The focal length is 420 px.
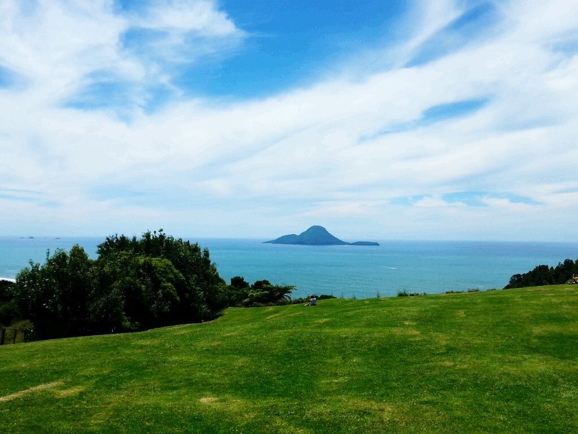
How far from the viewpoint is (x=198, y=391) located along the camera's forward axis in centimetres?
1606

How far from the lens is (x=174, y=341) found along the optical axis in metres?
24.3

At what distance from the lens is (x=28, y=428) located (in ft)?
43.1

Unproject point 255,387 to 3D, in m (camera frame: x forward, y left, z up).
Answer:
(16.23, 1.28, -6.57)

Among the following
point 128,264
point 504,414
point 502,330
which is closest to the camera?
point 504,414

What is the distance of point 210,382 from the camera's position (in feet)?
55.7

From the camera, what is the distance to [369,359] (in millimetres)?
18216

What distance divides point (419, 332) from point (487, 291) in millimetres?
16245

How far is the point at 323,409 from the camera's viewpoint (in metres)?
13.9

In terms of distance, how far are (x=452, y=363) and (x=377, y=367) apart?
3.06 metres

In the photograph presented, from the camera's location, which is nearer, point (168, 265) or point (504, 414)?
point (504, 414)

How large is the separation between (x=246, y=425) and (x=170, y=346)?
11.3 m

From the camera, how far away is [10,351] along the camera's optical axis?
23.6 meters

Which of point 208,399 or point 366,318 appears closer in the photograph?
point 208,399

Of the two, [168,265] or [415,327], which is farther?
[168,265]

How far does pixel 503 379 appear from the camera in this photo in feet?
49.6

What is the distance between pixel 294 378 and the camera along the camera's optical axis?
1688cm

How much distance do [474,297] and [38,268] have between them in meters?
35.0

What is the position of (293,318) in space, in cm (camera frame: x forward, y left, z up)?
(2821, -35, -684)

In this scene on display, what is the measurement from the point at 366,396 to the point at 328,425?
2.43 m

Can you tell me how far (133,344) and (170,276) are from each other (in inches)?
842

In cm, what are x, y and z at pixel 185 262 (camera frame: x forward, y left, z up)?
(5156, 1236, -555)

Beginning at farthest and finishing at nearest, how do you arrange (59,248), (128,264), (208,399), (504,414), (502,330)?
(128,264), (59,248), (502,330), (208,399), (504,414)
